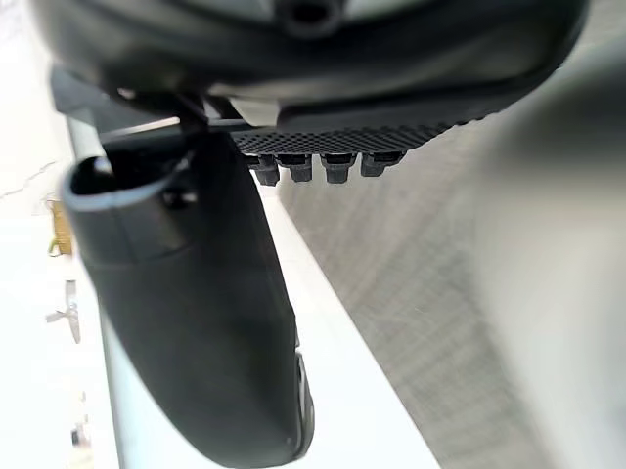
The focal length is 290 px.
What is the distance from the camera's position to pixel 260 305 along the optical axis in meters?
0.061

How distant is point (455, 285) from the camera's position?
723 mm

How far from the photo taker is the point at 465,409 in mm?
745

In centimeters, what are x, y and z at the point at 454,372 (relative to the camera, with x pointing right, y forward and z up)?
(35.1, 75.6, -34.2)

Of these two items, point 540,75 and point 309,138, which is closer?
point 540,75

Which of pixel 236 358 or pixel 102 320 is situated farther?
pixel 102 320

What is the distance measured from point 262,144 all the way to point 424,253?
2.520ft

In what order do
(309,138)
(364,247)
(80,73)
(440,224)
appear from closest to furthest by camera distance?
(80,73) < (309,138) < (440,224) < (364,247)

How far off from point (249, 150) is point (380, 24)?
0.168 feet

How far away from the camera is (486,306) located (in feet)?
2.184

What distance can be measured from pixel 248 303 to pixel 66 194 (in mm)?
35

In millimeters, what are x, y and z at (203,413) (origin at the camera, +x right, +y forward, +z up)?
(-24, 64, -37)

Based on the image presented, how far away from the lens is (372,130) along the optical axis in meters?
0.080

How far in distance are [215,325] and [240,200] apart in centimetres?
2.4

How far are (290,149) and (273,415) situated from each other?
0.234 feet

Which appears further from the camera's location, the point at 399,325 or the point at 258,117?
the point at 399,325

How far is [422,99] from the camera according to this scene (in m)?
0.061

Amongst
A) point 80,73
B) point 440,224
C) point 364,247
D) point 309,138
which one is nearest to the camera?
point 80,73

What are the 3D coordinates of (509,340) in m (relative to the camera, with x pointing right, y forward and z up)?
(0.414, 0.636, -0.218)

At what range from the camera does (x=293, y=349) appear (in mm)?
73

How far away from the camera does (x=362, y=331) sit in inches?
41.08

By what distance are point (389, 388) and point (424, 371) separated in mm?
157

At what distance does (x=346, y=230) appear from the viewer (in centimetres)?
104.4
